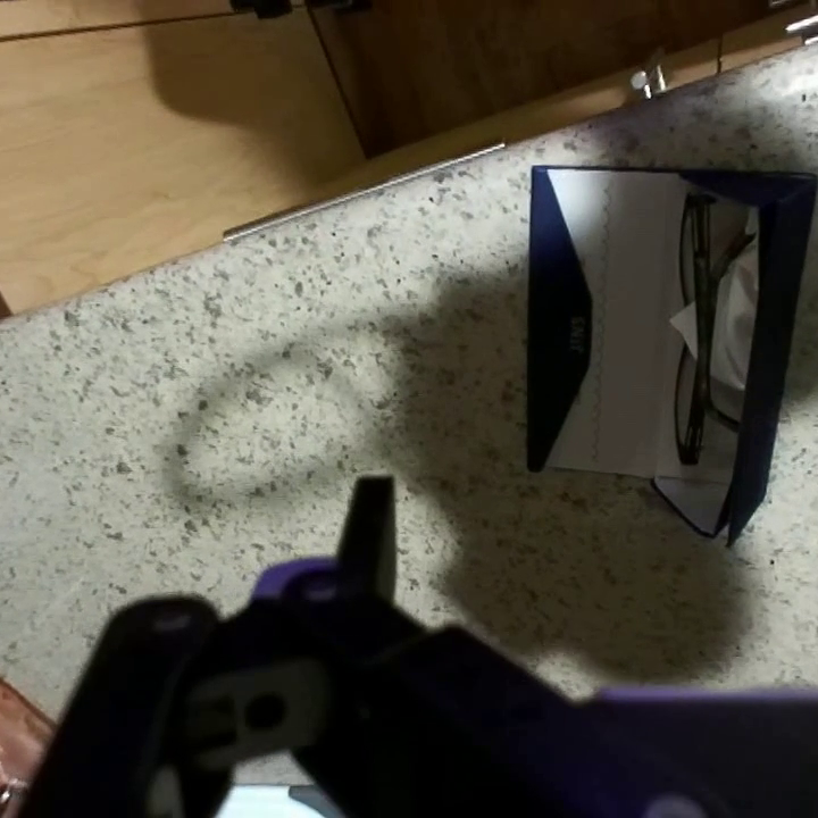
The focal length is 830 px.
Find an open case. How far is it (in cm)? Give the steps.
Location: (631, 330)
Edges: (660, 497), (674, 168)
Span in pixels = √((674 − 660)² + (497 − 168)²) = 329 px
Actual span ≈ 17.1 cm
Depth = focal length × actual span ÷ span in pixels = 830 × 17.1 ÷ 329 = 43.1 cm
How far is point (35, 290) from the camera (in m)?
0.652
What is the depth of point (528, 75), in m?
1.239
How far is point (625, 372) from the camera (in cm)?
43.3
